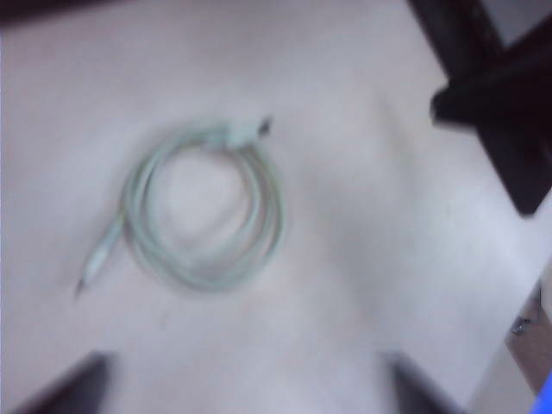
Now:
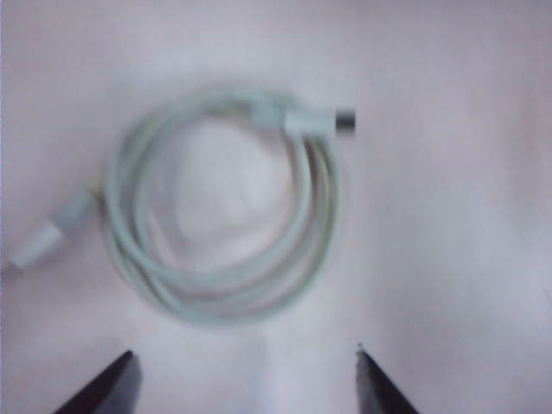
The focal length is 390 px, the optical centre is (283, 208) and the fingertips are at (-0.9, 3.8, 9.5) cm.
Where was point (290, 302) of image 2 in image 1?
[270, 256]
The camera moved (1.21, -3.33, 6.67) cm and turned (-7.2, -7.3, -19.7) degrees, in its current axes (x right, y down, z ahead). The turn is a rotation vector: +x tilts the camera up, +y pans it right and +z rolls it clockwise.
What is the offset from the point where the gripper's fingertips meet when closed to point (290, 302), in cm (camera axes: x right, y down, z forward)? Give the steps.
In image 1: (270, 256)
Lens distortion: small
Without the rotation = (270, 256) rotated by (7.2, 7.3, 19.7) degrees = (312, 209)
Parallax in y = 209 - 302 = -93 px
Pixels from centre = 209 - 208 = 1 px
Depth = (focal length * move down - pixels from centre * move ahead) / parallax = (390 * (-3.33) - 1 * 6.67) / (-93) = (-1298.7 - 6.67) / (-93) = -1305.37 / (-93) = 14.0 cm
Right of the camera = (x - centre x) * depth / focal length = (290 - 283) * 14.0 / 390 = 0.3 cm
Down from the camera = (y - centre y) * depth / focal length = (302 - 208) * 14.0 / 390 = 3.4 cm
Offset = (right, down, depth) - fingertips = (0.3, 3.4, 14.0) - (-0.9, 3.8, 9.5) = (1.2, -0.4, 4.5) cm
Between the fingers? no
